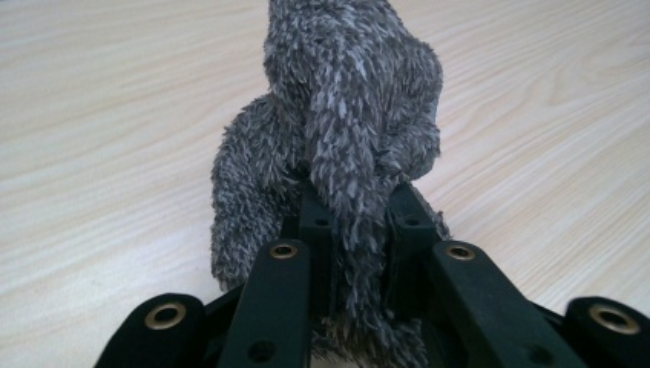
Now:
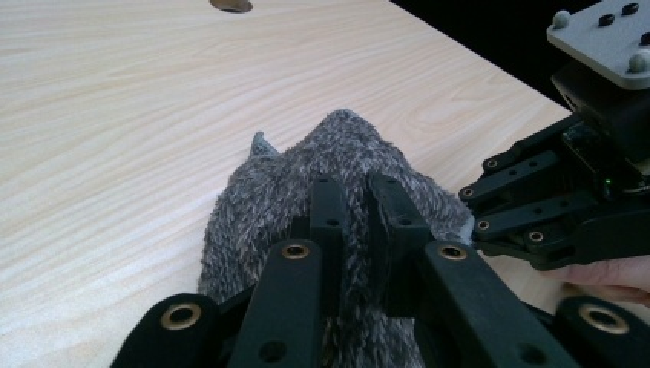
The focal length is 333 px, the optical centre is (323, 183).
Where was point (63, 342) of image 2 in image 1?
hidden
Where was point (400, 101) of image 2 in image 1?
[571, 47]
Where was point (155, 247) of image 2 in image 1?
hidden
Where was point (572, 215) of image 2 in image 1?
moved
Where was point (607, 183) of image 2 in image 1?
moved
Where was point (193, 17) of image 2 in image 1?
out of view
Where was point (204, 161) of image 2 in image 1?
hidden
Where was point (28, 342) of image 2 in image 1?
hidden
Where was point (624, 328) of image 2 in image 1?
on the gripper
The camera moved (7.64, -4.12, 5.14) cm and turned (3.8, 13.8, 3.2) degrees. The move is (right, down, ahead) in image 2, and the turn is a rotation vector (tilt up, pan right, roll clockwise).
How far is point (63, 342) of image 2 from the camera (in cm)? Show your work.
Match in image 1: hidden, so can't triangulate
Estimated depth: about 14.8 cm
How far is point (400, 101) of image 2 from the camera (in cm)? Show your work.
Match in image 1: (571, 47)
Lens distortion: small
Corrected for the turn = (571, 47) rotated by (-3.8, -13.8, -3.2) degrees = (454, 78)
Parallax in x = 454 - 400 = 54 px
Pixels from centre = 454 - 323 = 131 px
Depth = (focal length * move right - pixels from centre * move ahead) / parallax = (333 * 7.64 - 131 * 5.14) / 54 = (2544.12 - 673.34) / 54 = 1870.78 / 54 = 34.6 cm
